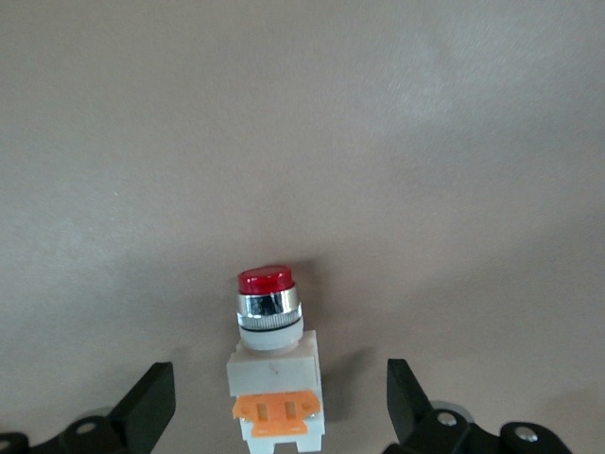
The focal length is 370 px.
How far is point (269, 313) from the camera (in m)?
0.153
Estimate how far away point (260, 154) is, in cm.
16.4
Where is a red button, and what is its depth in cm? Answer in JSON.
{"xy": [267, 279], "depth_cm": 15.3}
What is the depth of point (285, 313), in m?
0.155
